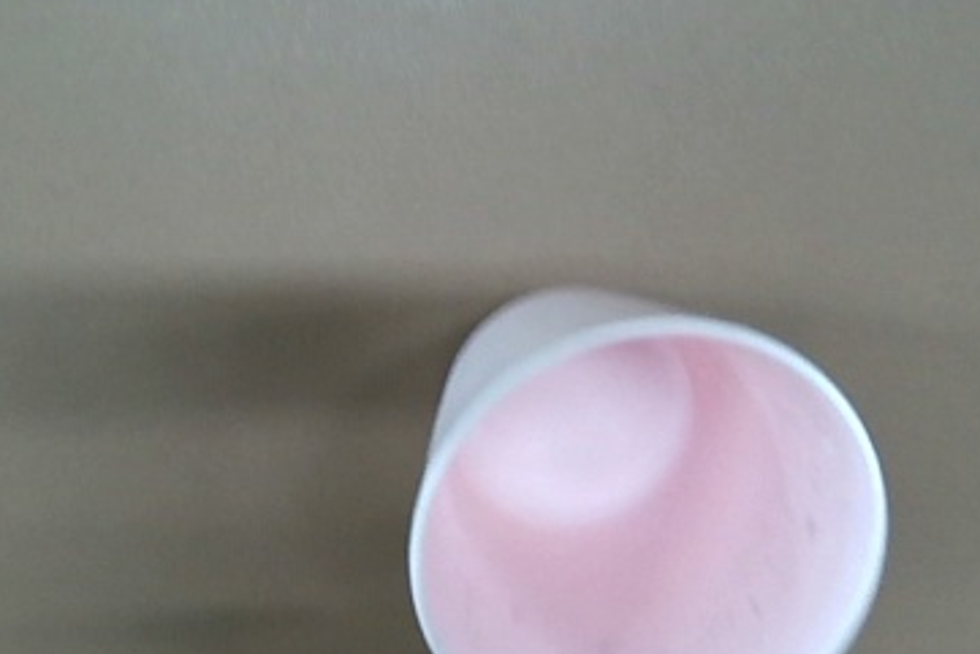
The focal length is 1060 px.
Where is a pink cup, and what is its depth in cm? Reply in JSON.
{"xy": [647, 538], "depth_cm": 23.6}
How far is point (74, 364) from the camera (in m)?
0.231
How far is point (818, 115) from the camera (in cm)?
22.7
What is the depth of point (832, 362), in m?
0.246
